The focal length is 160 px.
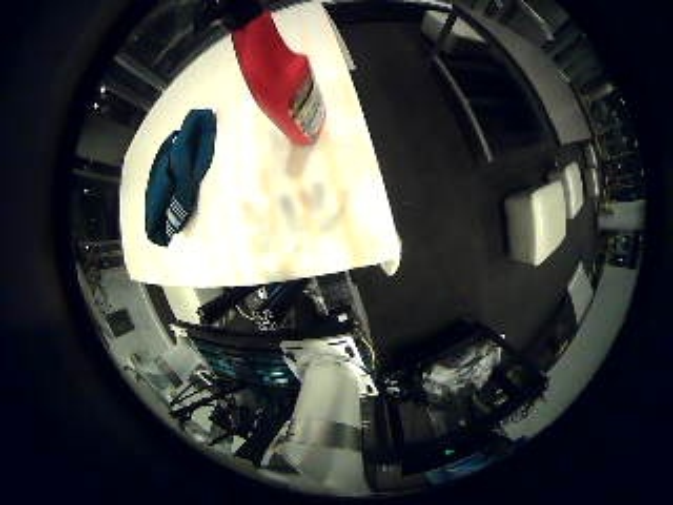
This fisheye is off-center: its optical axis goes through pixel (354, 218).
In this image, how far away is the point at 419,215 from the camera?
93.9cm

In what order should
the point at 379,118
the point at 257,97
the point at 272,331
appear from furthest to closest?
the point at 379,118, the point at 272,331, the point at 257,97

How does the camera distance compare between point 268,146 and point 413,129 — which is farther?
point 413,129

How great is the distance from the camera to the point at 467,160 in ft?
3.101

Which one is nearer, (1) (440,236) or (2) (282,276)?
(2) (282,276)

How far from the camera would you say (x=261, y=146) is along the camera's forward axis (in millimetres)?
277

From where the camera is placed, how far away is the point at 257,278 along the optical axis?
0.269 metres

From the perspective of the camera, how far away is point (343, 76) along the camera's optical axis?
0.282m

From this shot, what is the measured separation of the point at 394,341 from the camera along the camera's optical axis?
0.937 metres

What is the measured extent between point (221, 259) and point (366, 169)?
1.193 feet

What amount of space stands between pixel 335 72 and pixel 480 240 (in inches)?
49.33

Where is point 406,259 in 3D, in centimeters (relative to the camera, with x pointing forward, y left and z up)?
(93.8, -30.7, -30.7)

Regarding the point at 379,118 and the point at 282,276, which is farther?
the point at 379,118

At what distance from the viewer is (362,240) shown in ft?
0.889

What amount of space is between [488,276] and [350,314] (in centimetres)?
110.3

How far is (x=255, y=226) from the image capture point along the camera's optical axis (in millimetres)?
272

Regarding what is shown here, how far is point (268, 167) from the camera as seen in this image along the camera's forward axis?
0.275 meters

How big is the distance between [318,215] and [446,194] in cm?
93.7

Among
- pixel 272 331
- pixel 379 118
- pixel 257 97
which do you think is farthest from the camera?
pixel 379 118

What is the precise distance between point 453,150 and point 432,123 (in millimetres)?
237

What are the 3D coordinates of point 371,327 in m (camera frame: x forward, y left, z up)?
(0.937, -0.094, -0.806)

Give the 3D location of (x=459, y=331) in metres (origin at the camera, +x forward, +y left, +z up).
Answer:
(0.861, -0.763, -0.905)

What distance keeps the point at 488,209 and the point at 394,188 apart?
74.5 centimetres
